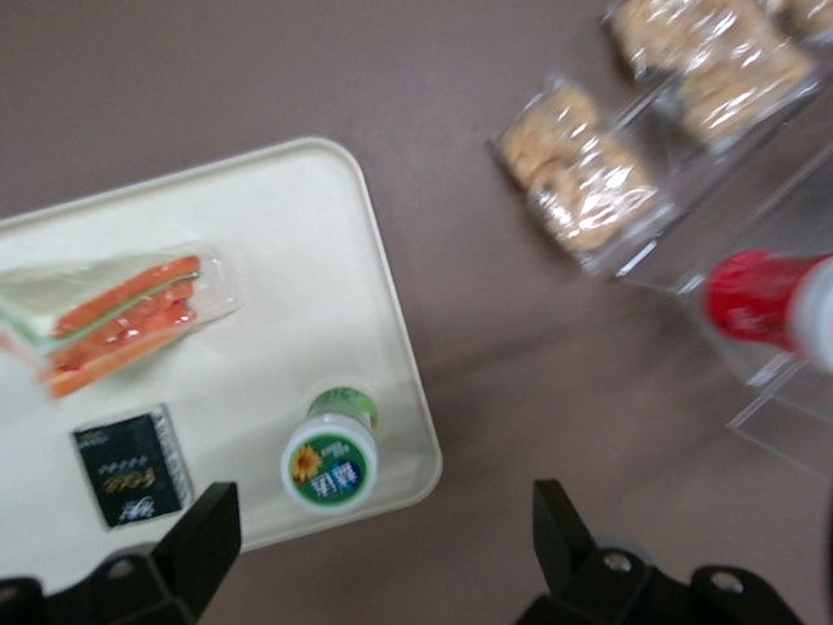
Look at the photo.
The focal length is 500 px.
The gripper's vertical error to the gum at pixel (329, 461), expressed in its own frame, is 38 mm down.
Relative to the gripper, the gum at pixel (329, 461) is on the left.
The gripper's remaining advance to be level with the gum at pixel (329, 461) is 104 mm.
